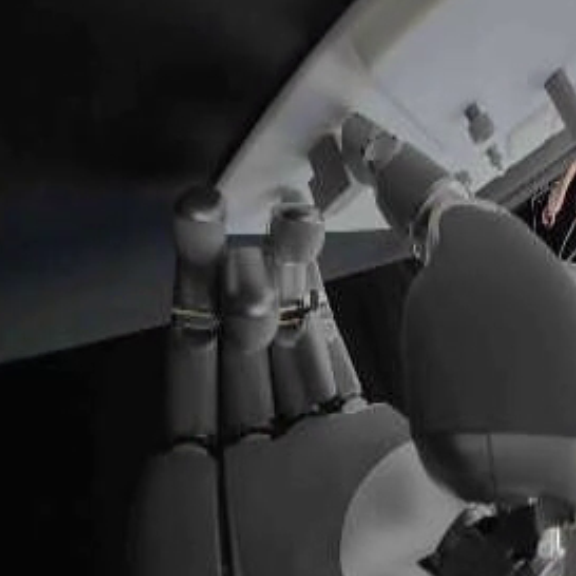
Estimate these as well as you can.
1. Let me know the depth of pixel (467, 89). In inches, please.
3.6
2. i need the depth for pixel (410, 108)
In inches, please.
3.7
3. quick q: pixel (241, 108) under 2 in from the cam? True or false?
false
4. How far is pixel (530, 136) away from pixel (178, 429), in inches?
13.7
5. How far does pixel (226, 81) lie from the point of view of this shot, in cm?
8.4
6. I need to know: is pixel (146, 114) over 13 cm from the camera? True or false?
false
